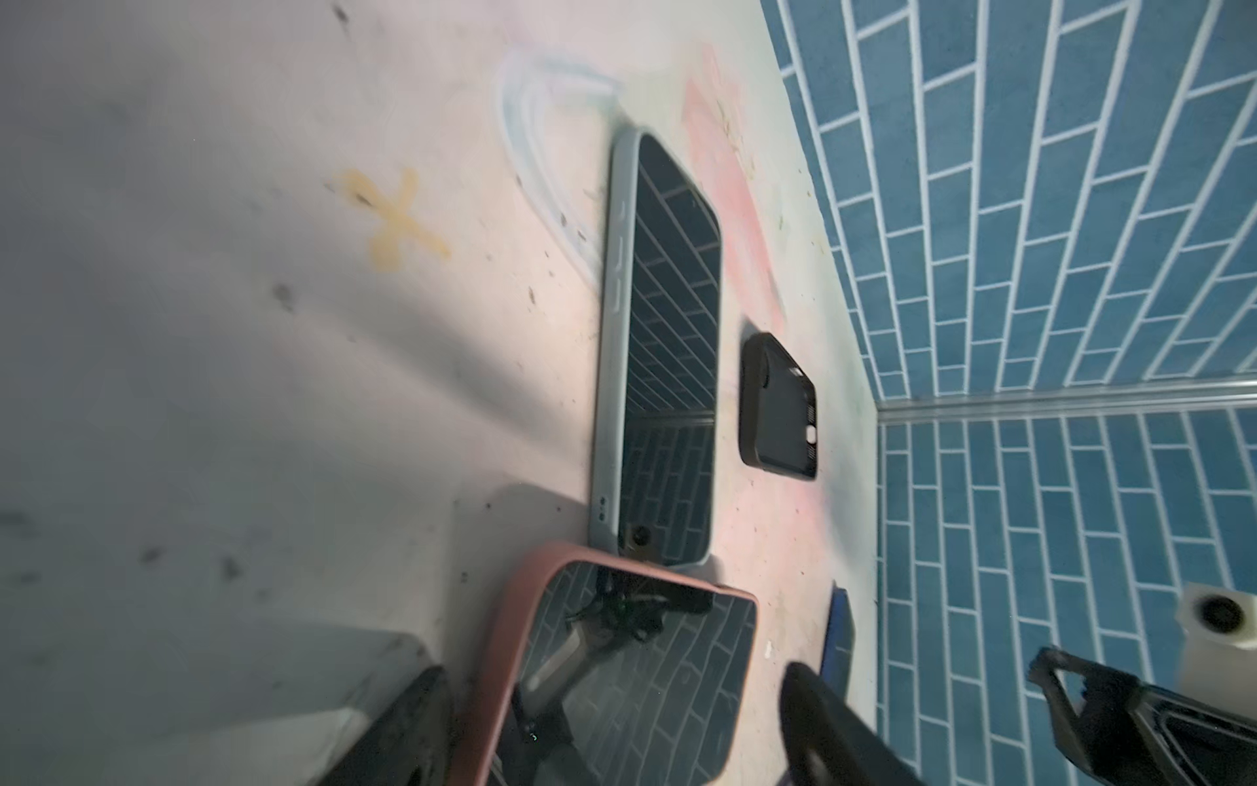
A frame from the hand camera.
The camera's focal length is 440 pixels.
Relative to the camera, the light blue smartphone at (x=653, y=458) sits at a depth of 15.4 centimetres.
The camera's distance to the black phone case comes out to 29.7 centimetres.
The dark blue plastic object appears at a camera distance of 39.4 centimetres.
